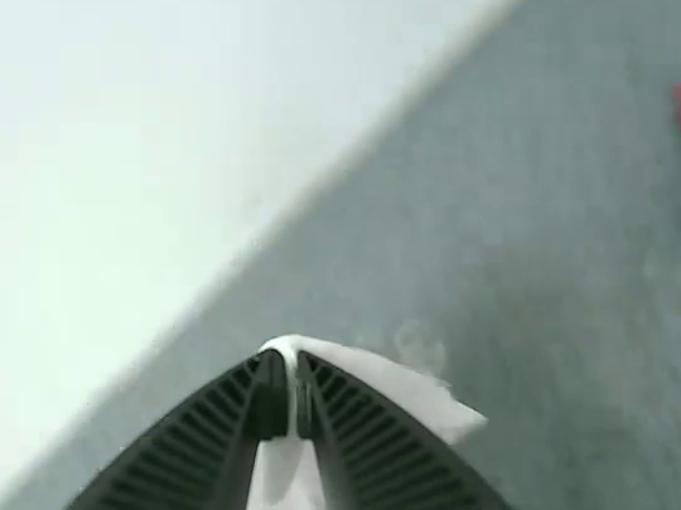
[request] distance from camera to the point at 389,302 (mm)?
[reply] 445 mm
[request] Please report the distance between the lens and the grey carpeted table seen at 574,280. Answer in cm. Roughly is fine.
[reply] 39 cm
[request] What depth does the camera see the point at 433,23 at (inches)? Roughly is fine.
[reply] 21 in
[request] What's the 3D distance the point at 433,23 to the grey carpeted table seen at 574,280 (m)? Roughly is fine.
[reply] 0.29 m
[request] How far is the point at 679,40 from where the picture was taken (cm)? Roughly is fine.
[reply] 46 cm
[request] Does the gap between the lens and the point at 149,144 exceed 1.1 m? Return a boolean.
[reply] false
